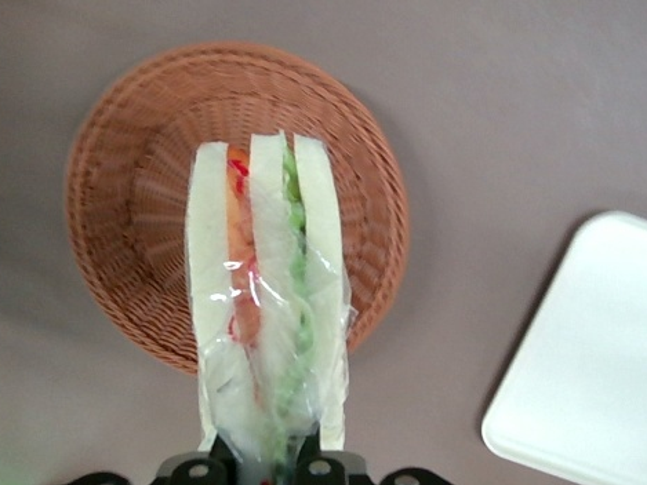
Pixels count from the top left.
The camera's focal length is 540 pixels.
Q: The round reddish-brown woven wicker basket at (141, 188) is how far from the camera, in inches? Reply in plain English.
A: The round reddish-brown woven wicker basket at (141, 188) sits 19.5 in from the camera.
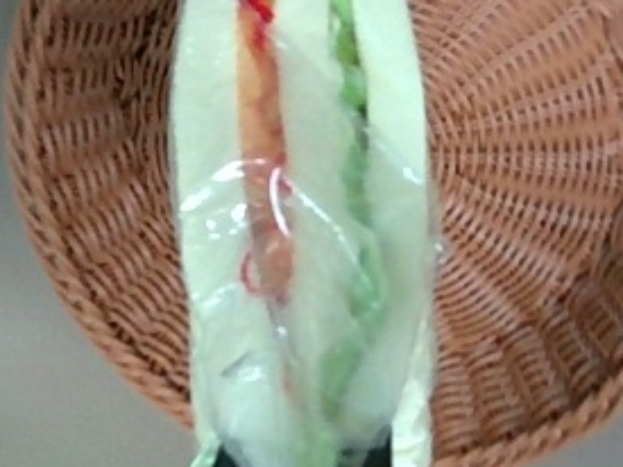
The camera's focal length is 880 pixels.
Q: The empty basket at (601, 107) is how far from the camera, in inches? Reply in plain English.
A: The empty basket at (601, 107) sits 13.7 in from the camera.
